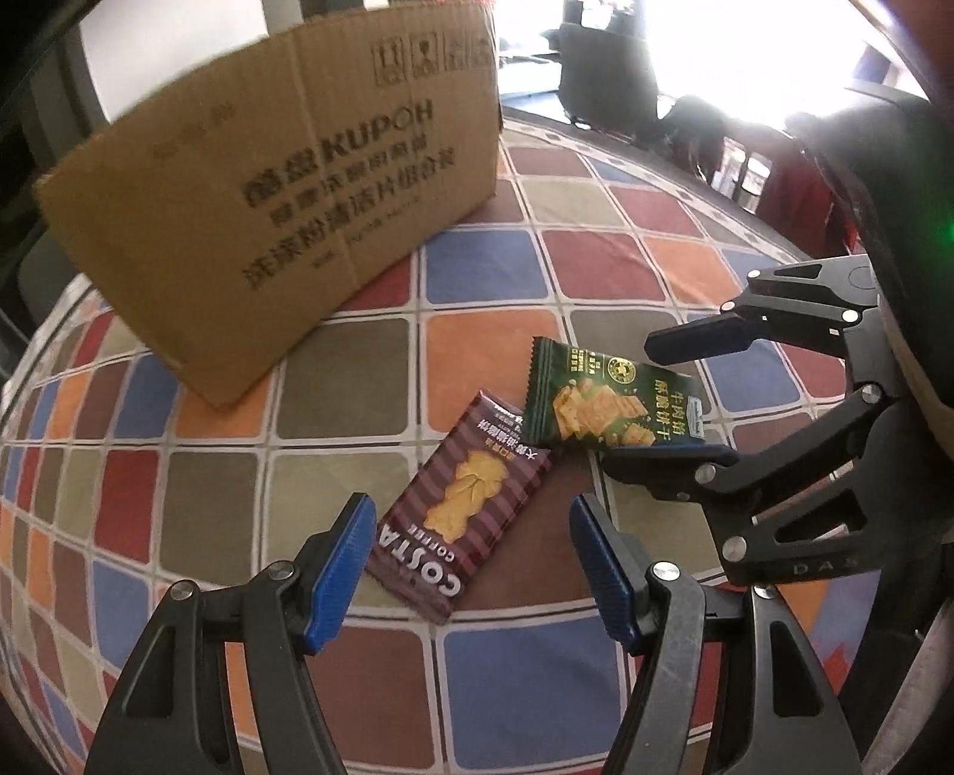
### I'm wondering whether the maroon biscuit packet is less wide than 2cm. Yes or no?
no

### Between the cardboard box @ (263,186) and the maroon biscuit packet @ (455,510), how far is it?
about 14.7cm

